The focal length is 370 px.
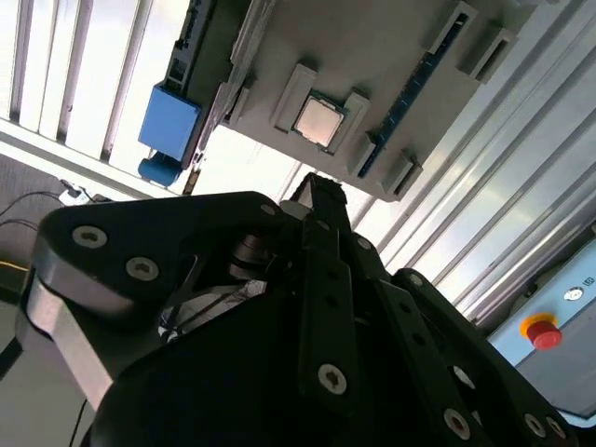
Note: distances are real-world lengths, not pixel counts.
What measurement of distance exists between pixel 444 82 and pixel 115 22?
25.9 cm

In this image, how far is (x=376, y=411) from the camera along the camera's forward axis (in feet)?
0.234

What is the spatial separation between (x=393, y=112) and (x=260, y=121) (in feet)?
0.356

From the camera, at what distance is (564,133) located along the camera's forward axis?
1.041 ft

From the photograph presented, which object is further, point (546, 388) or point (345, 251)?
point (546, 388)

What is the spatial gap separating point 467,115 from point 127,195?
32.0 centimetres

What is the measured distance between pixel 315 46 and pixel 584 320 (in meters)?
0.390

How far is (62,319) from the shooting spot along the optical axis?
0.231 ft

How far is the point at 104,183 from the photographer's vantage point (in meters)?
0.355

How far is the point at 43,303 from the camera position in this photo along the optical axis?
73 millimetres

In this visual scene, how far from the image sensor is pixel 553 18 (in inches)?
10.71

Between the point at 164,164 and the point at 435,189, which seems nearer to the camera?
the point at 164,164

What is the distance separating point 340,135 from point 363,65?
5.6 cm

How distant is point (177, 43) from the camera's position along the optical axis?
0.146 metres

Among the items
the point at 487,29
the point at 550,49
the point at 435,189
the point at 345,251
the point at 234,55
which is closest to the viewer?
the point at 345,251

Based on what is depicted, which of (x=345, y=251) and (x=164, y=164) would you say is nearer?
(x=345, y=251)

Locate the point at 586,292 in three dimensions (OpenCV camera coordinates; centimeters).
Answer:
(28.6, 7.0, 36.1)

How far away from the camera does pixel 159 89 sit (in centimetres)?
15.1

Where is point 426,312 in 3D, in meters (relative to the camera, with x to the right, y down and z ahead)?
(0.039, 0.027, 0.110)

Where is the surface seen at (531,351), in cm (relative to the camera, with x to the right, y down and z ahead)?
(26.1, 14.4, 40.5)

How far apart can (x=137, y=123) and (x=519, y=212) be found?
0.368 m

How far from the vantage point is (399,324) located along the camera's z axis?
0.085 meters

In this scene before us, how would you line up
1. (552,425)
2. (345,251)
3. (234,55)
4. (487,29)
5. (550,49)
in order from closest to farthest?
1. (552,425)
2. (345,251)
3. (234,55)
4. (487,29)
5. (550,49)
